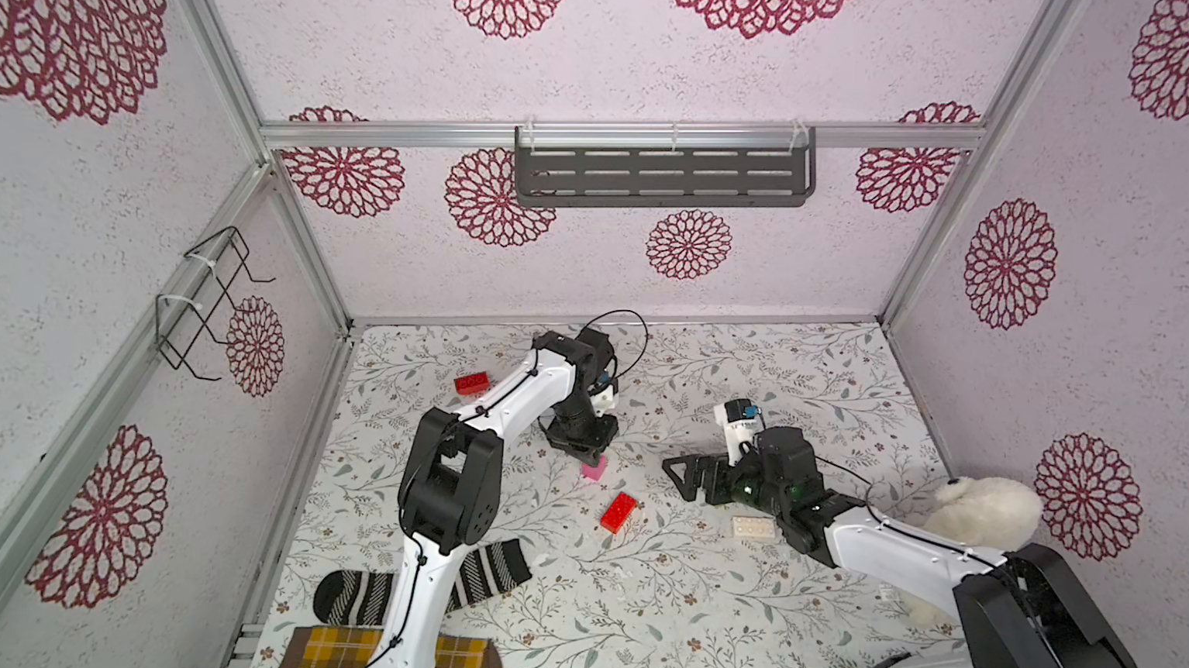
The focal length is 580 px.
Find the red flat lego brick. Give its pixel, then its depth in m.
(623, 507), 0.946 m
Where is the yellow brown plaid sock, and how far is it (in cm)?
(466, 667), 80.4 cm
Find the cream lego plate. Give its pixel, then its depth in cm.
(740, 526), 92.4 cm
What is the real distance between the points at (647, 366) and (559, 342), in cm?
43.4
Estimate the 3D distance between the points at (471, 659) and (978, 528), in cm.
69.7
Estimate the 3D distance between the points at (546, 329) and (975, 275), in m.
0.81
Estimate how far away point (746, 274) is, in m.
1.21
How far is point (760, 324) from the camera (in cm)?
124.7
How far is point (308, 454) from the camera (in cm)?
105.7
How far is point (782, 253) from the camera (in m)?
1.16
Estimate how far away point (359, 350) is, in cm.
119.5
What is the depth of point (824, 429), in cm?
106.4
